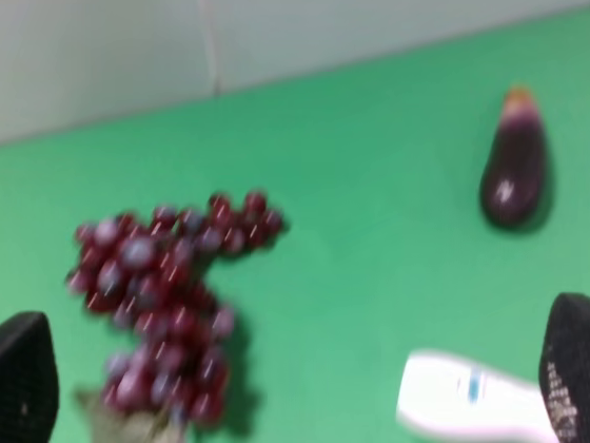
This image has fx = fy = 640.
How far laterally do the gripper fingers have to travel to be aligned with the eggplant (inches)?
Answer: right: 5.6 in
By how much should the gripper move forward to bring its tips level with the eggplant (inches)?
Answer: 10.1 in
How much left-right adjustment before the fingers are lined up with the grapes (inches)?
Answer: left: 2.4 in
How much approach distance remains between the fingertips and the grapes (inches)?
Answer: 7.0 in
